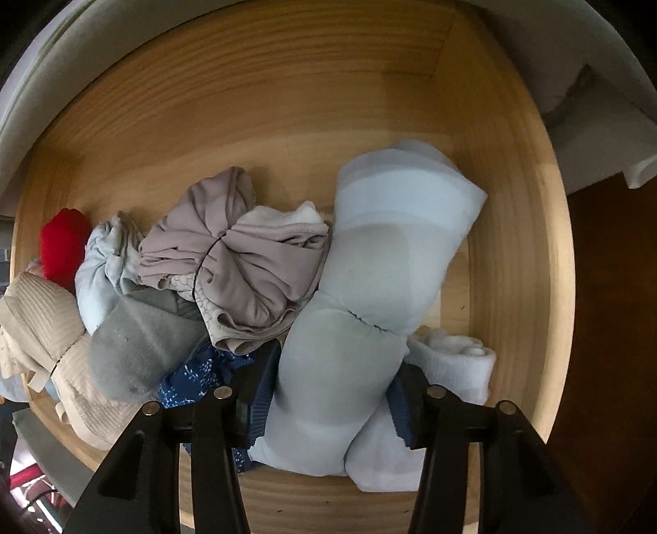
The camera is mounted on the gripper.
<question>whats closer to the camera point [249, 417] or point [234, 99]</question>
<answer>Point [249, 417].</answer>
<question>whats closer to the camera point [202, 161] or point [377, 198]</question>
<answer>Point [377, 198].</answer>
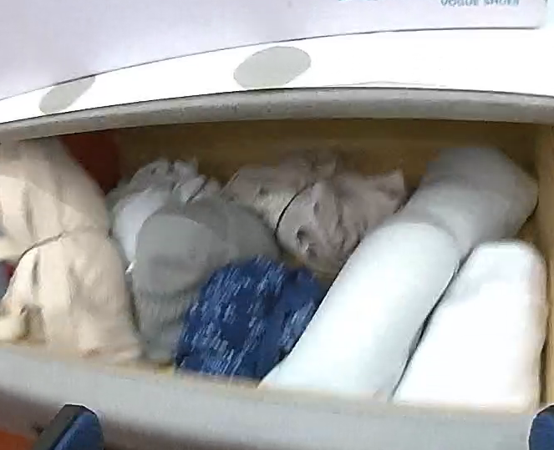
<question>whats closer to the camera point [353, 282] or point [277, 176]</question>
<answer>Point [353, 282].</answer>
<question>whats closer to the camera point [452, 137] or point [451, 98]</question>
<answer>Point [451, 98].</answer>
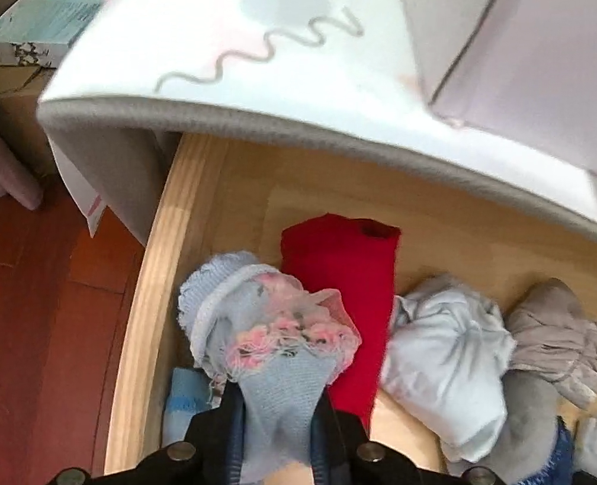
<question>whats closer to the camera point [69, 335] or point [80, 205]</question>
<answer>Point [80, 205].</answer>
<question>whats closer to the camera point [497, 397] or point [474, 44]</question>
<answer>Point [474, 44].</answer>
